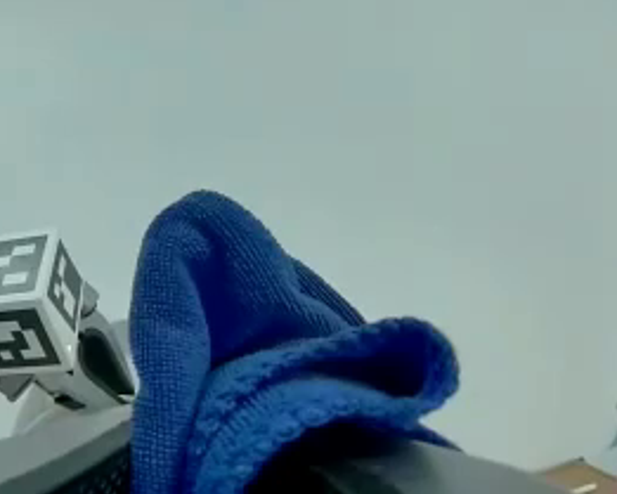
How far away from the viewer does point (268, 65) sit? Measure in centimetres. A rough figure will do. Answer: 82 centimetres.
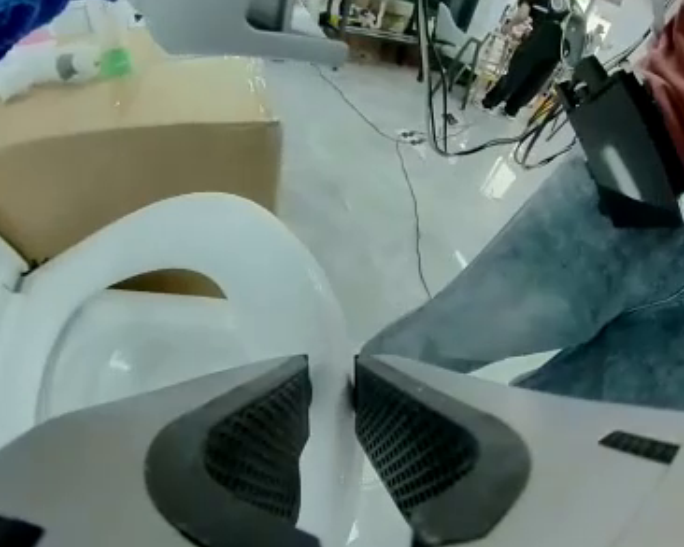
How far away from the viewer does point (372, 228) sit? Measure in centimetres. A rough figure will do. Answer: 126 centimetres.
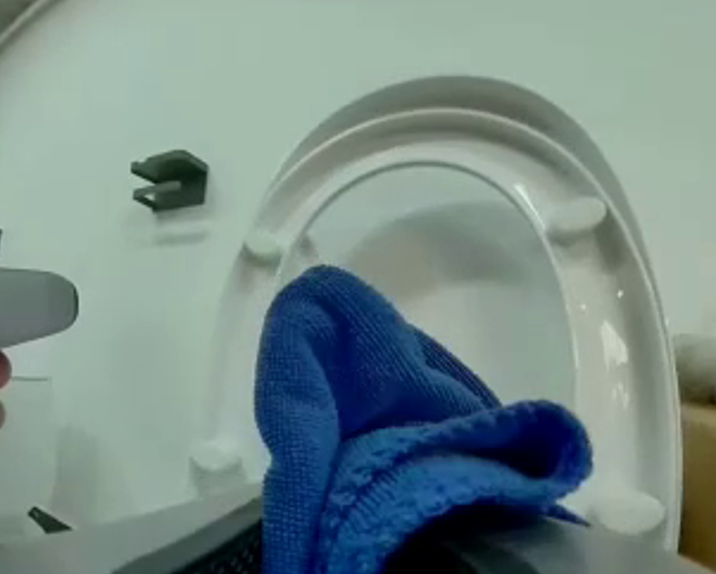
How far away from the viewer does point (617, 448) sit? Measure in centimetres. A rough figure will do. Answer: 21 centimetres.
